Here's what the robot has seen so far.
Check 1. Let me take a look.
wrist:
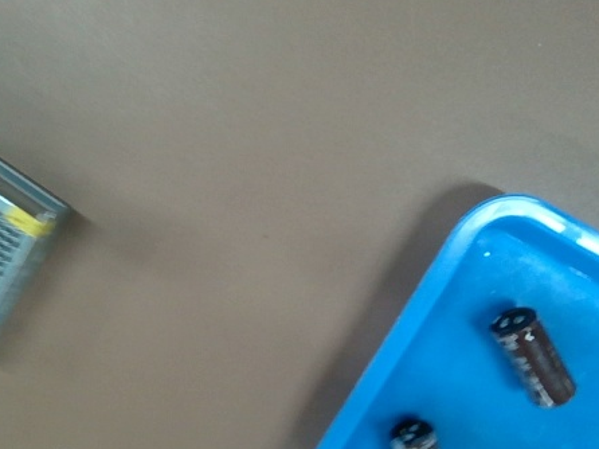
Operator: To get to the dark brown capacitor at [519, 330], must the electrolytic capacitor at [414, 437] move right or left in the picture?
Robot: Right.
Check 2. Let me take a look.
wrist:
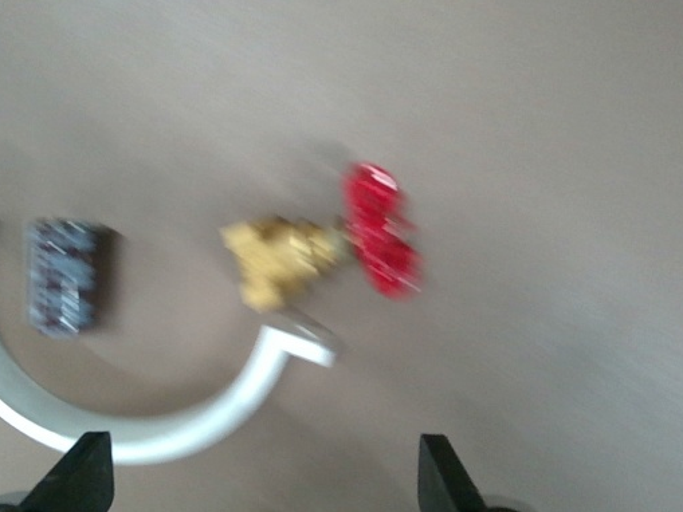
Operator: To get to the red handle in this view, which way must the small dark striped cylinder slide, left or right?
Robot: Right.
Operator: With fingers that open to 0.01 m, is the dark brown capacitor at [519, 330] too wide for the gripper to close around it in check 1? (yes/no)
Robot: Yes.
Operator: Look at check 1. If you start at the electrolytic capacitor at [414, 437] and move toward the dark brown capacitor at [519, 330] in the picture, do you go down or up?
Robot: Up.
